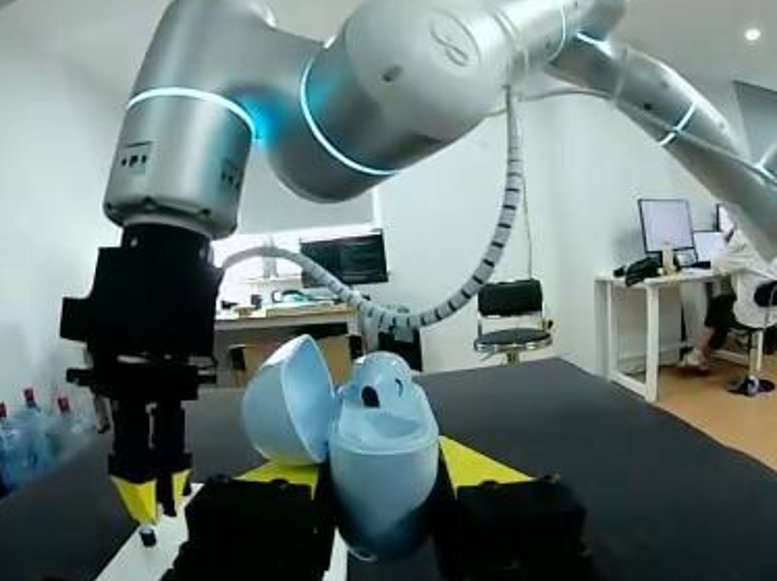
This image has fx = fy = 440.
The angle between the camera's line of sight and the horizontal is 3°.
